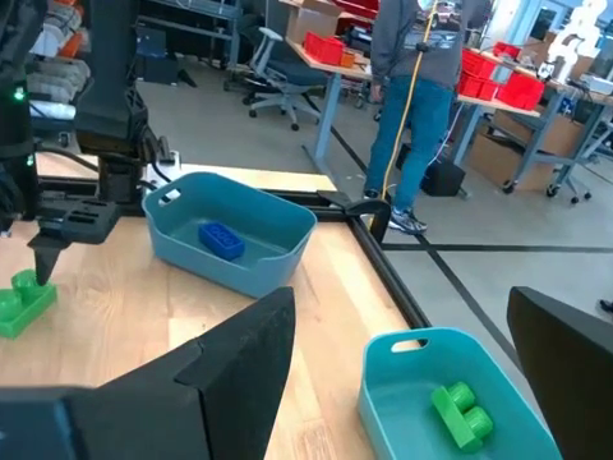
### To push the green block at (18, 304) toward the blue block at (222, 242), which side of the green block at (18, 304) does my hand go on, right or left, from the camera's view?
left

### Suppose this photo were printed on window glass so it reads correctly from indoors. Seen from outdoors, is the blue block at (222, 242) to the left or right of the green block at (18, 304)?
left

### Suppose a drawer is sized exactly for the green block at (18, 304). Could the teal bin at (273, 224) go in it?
no

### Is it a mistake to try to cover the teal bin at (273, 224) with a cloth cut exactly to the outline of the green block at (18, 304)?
yes

